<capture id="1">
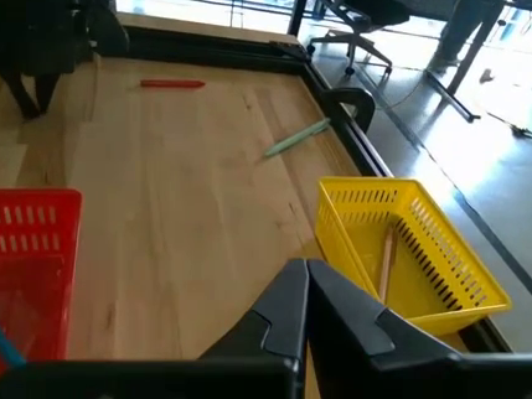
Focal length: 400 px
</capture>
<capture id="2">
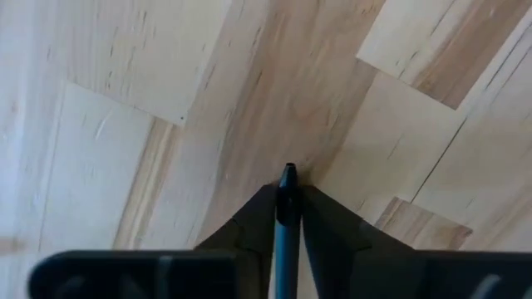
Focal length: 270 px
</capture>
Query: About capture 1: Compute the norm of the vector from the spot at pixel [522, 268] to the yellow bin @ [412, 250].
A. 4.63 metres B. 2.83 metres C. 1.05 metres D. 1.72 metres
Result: D
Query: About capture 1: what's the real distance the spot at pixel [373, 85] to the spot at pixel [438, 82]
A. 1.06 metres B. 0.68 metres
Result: B
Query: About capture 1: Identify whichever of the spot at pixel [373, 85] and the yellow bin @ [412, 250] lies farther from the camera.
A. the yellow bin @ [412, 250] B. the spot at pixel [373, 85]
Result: B
